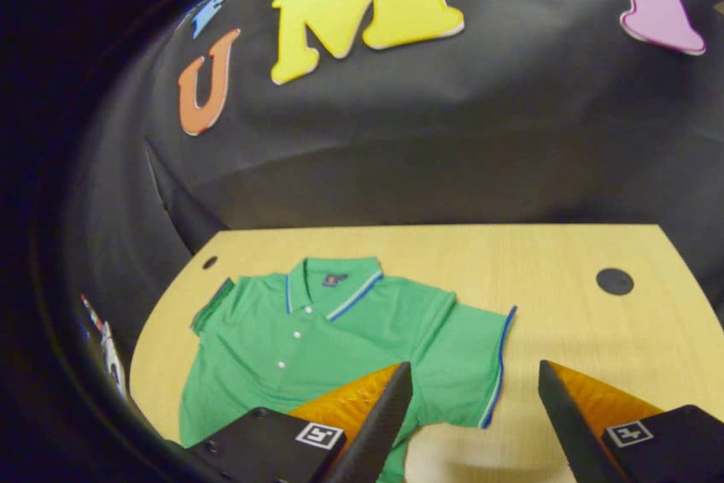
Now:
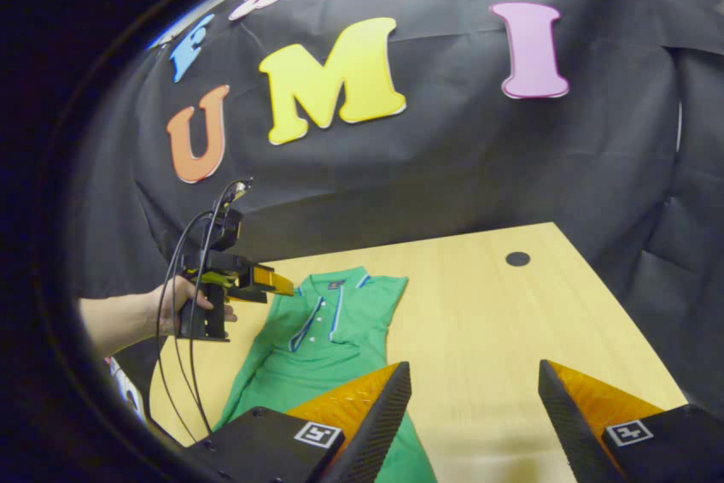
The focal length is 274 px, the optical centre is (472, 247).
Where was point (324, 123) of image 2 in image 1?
[341, 51]
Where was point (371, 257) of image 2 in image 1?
[392, 244]
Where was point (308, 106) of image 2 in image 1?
[322, 33]
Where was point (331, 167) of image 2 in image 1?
[347, 110]
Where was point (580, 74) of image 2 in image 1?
[712, 39]
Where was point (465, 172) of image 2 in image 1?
[553, 132]
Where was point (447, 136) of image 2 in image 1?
[531, 72]
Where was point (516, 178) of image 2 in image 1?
[627, 154]
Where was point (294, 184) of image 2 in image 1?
[298, 133]
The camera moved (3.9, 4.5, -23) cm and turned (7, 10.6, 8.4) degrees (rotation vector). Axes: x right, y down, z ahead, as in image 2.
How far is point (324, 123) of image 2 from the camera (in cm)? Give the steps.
Match in image 1: (341, 51)
Lens distortion: too large to triangulate
Estimated depth ≈ 49.9 cm
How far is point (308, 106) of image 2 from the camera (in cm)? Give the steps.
Match in image 1: (322, 33)
Lens distortion: too large to triangulate
Estimated depth ≈ 46.7 cm
